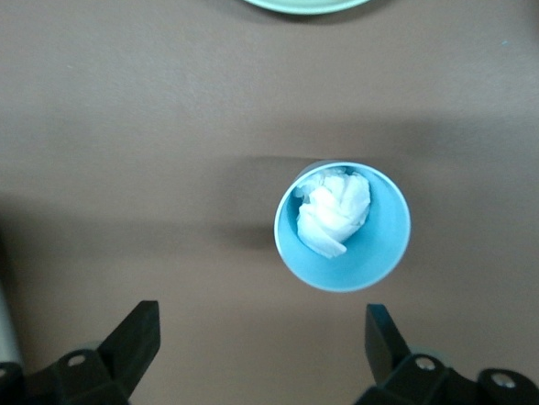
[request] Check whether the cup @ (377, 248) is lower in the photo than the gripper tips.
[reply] no
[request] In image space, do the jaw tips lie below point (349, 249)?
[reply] yes
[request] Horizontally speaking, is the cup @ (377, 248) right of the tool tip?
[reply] yes
